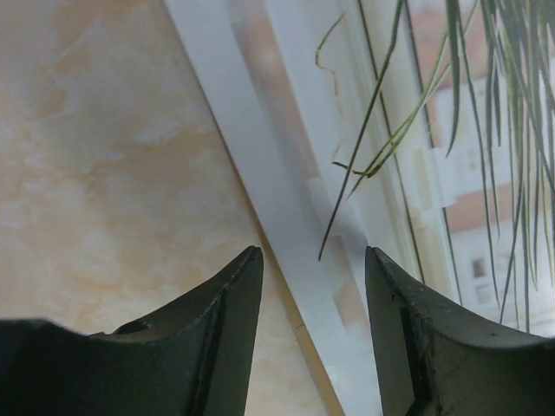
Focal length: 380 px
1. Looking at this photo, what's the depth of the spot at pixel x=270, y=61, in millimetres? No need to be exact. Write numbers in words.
One hundred twenty-seven millimetres
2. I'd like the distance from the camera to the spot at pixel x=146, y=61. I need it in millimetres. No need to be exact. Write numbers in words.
One hundred thirty-three millimetres
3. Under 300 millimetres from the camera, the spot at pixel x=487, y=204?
Yes
